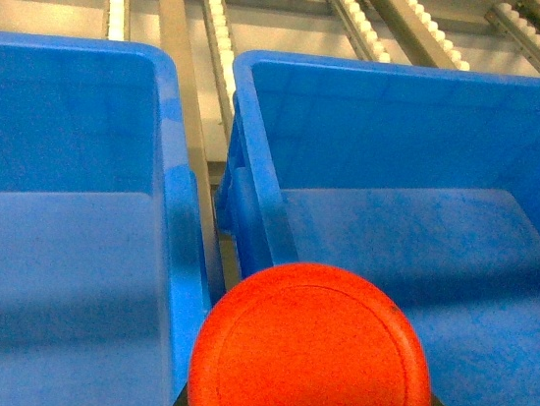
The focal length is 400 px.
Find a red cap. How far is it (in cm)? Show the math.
Pixel: (308, 369)
Endpoints: (189, 367), (427, 367)
Apparent size = 427 − 189 = 238 px
Physical size ≈ 3.8 cm
Depth = focal length × physical size / apparent size = 400 × 3.8 / 238 = 6.4 cm
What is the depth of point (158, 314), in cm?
34.5
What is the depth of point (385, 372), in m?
0.062
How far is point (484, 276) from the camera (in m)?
0.453
